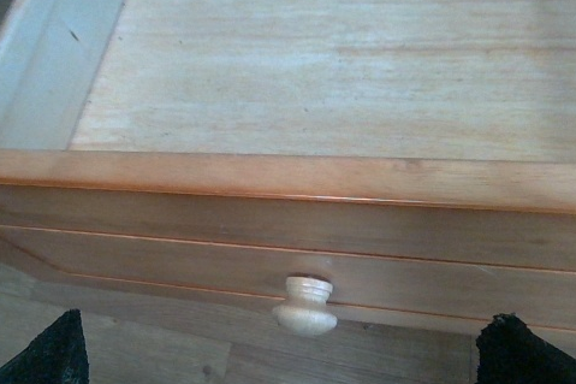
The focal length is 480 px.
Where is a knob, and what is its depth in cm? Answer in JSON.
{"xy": [303, 313], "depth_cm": 17.8}
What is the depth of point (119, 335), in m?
0.569
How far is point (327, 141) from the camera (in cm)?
25.5
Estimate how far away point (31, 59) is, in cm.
26.3
